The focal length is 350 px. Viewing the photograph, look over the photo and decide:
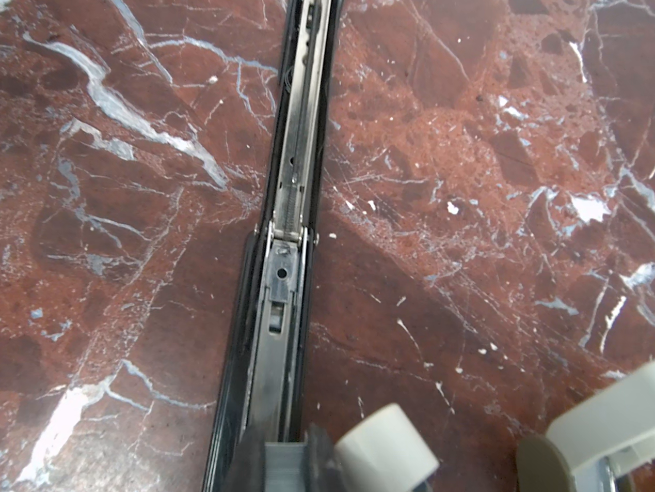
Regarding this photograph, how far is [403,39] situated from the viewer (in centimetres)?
21.0

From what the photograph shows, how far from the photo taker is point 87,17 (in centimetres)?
16.8

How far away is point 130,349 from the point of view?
13.7cm

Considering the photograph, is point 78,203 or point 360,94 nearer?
point 78,203

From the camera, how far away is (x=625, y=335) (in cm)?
19.3

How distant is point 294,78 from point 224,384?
0.13 meters

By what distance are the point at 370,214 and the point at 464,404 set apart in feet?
0.30

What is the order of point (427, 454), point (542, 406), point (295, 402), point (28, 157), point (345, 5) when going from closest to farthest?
point (427, 454) < point (295, 402) < point (28, 157) < point (542, 406) < point (345, 5)

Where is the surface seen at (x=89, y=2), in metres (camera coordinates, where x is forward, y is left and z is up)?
(0.170, 0.127, 0.122)

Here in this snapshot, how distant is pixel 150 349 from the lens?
139 millimetres

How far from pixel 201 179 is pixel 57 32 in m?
0.11

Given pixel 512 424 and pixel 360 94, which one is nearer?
pixel 512 424

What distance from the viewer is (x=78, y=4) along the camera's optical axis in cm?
16.8

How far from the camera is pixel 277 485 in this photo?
79 millimetres

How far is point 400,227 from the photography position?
17.9 centimetres

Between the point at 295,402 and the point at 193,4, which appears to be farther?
the point at 193,4

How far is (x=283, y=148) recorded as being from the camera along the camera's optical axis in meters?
0.15

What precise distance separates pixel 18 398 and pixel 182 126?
130 mm

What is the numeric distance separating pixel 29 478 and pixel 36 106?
0.15 meters

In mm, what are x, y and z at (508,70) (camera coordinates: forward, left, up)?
(221, -104, 97)

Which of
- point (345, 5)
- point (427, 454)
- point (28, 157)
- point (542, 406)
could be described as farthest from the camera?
point (345, 5)

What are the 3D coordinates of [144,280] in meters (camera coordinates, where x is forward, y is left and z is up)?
(0.144, 0.081, -0.014)

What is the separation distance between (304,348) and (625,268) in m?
0.18
